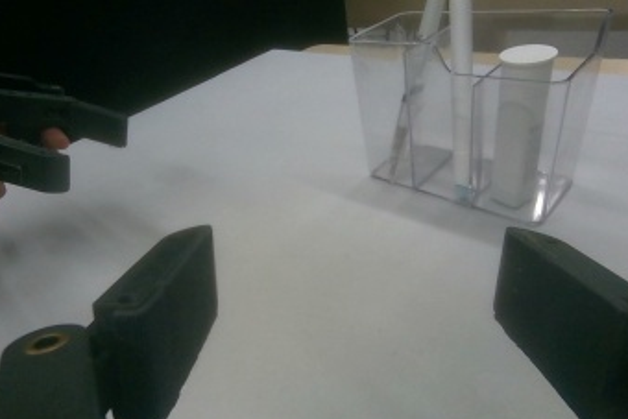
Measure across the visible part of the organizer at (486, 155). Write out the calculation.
Physical span ≈ 13.0 cm
Opposite edges: (362, 120), (585, 115)
Span in pixels = √((585 − 362)² + (120 − 115)²) = 223 px
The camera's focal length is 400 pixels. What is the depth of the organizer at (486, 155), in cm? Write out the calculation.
Distance from the camera = focal length × physical span / span in pixels = 400 × 13.0 / 223 = 23.3 cm
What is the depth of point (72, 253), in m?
0.30
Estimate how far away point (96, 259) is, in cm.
29.3
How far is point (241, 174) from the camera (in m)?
0.35
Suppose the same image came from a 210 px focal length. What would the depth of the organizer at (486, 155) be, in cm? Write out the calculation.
Distance from the camera = focal length × physical span / span in pixels = 210 × 13.0 / 223 = 12.2 cm
